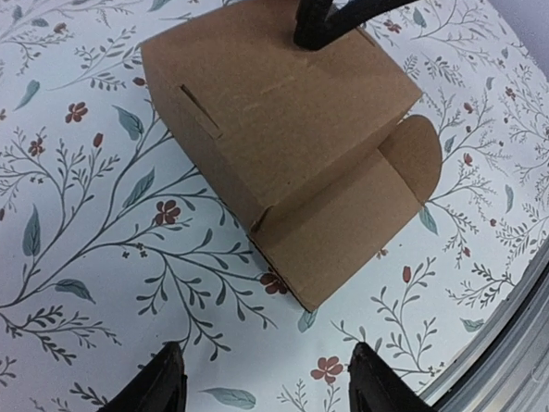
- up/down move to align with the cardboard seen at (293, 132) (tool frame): 57 mm up.
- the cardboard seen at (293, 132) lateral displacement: 10 mm to the right.
